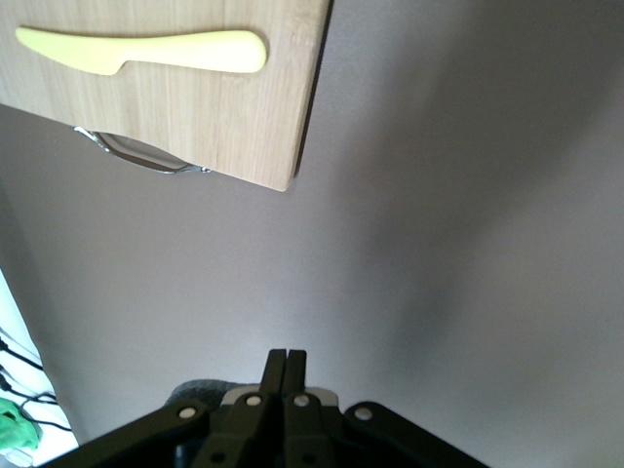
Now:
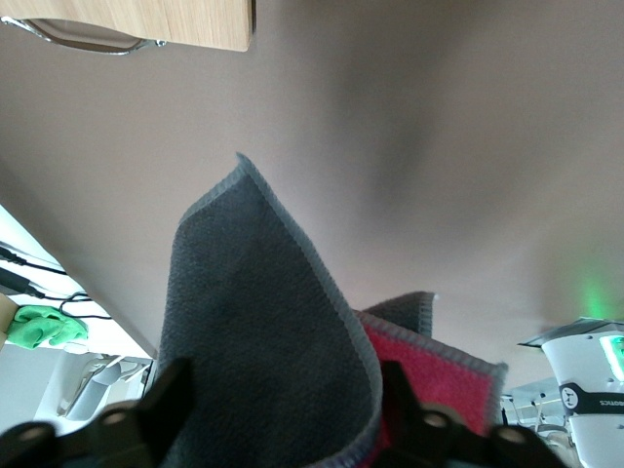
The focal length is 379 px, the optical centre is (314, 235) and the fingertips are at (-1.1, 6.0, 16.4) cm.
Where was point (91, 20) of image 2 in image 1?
[149, 142]
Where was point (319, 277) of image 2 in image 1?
out of view
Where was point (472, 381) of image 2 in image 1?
out of view
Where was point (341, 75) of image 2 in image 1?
[373, 230]
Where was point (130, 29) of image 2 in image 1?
[181, 154]
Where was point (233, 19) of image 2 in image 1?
[278, 162]
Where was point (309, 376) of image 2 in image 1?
out of view
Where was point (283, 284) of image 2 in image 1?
out of view
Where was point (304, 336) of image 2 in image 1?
out of view
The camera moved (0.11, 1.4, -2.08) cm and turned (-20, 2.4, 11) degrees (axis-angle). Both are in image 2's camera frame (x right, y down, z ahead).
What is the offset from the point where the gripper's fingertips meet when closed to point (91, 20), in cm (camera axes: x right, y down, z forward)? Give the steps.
Match in image 1: (149, 142)
Lens distortion: small, but the point shifts too little to triangulate reliably
Depth by eye ≈ 25.2 cm
Right of the camera ≈ -15.1 cm
Down from the camera ≈ -14.5 cm
From the fingertips = (right, down, depth) - fingertips = (-15.1, -14.5, 25.2) - (-1.1, 6.0, 16.4) = (-14.0, -20.5, 8.8) cm
If I closed now, would that point be between the fingertips? no
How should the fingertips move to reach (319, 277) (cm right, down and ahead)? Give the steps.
Match in image 1: out of view, so can't triangulate
Depth by eye ≈ 16.1 cm
Right of the camera = (x - centre x) × depth / focal length = (319 - 314) × 16.1 / 379 = 0.2 cm
Down from the camera = (y - centre y) × depth / focal length = (277 - 235) × 16.1 / 379 = 1.8 cm
From the fingertips = (right, down, depth) - fingertips = (0.2, 1.8, 16.1) - (-1.1, 6.0, 16.4) = (1.3, -4.2, -0.3) cm
If I closed now, would that point be between the fingertips? no
